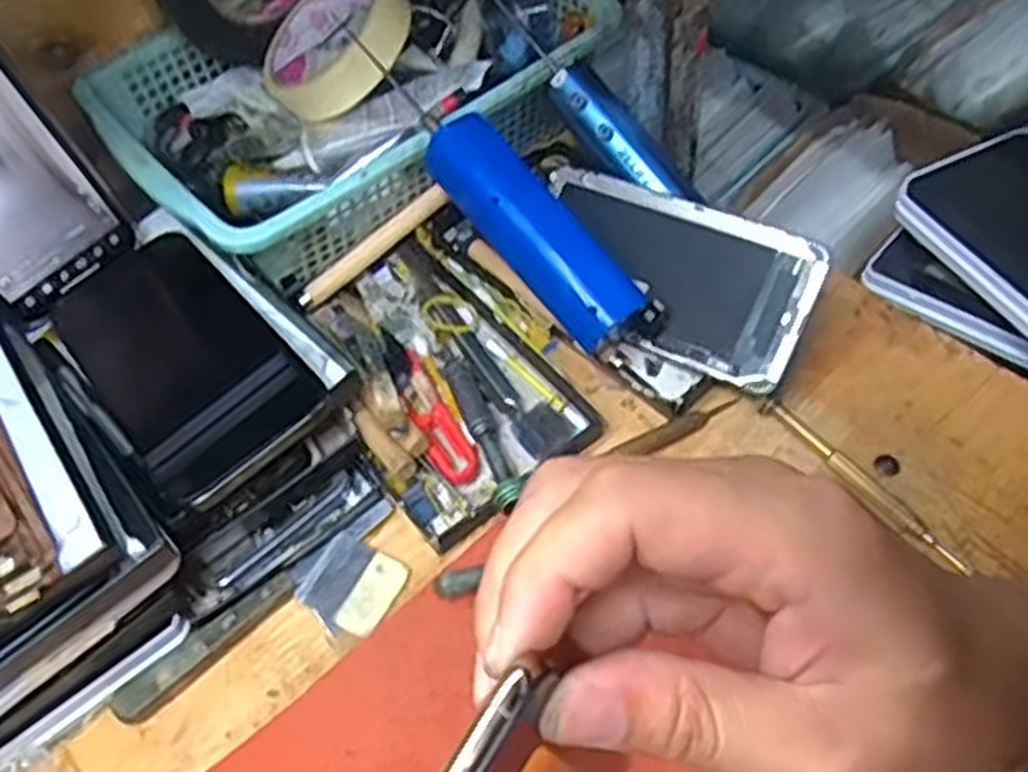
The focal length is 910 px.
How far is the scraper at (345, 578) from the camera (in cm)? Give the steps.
Opposite edges: (390, 555), (330, 633)
Physical span ~ 4.3 cm
Span in the image = sqrt((390 - 330)**2 + (633 - 555)**2) = 98 px
Depth = focal length * physical span / span in the image = 910 * 4.3 / 98 = 39.9 cm
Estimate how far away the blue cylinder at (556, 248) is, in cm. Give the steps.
Opposite edges: (445, 123), (630, 331)
Physical span ~ 13.6 cm
Span in the image = sqrt((630 - 445)**2 + (331 - 123)**2) = 278 px
Depth = focal length * physical span / span in the image = 910 * 13.6 / 278 = 44.5 cm
